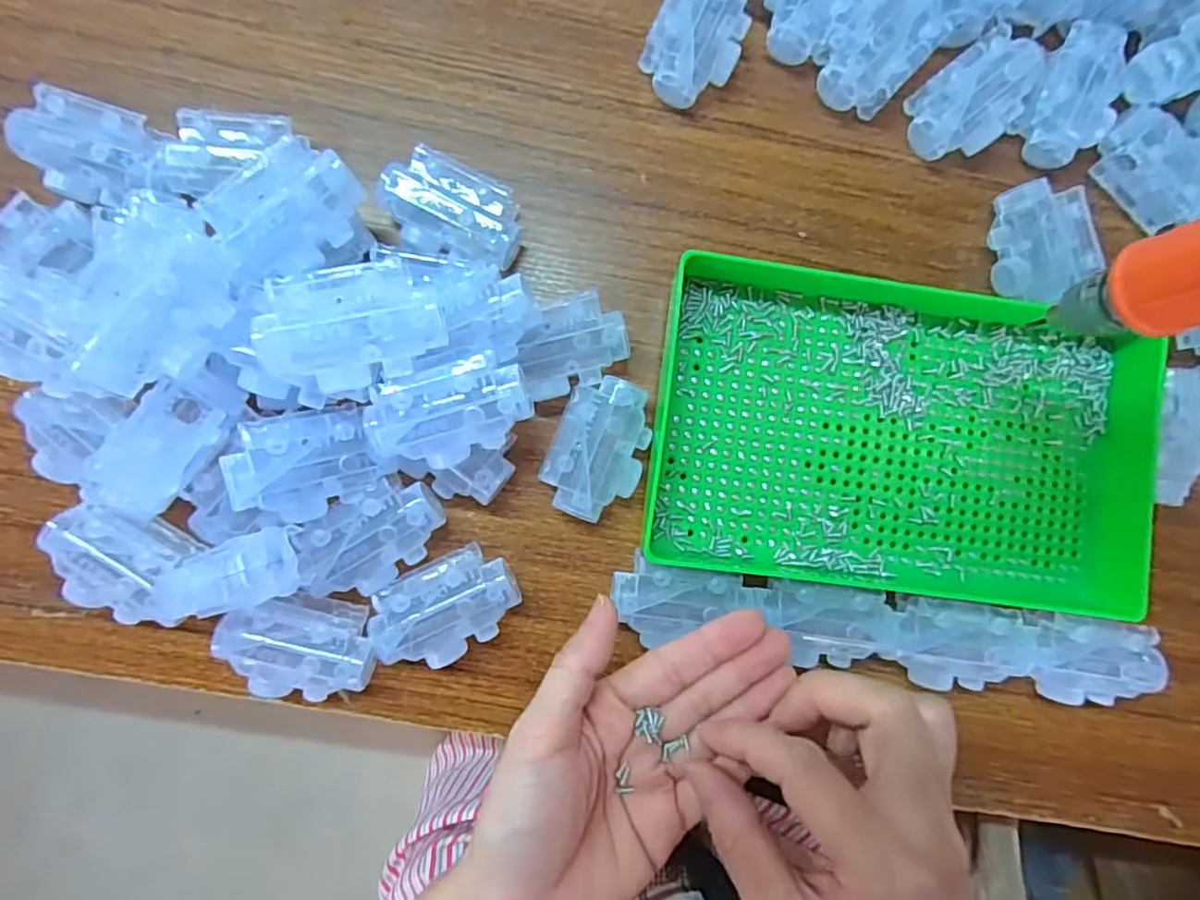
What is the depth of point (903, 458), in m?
0.298
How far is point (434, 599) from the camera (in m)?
0.289
